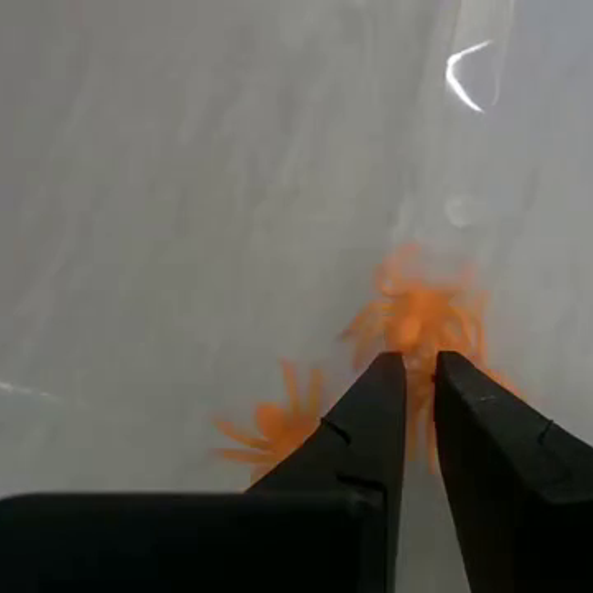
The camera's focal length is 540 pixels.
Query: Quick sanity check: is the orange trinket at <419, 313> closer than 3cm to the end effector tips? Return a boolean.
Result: true
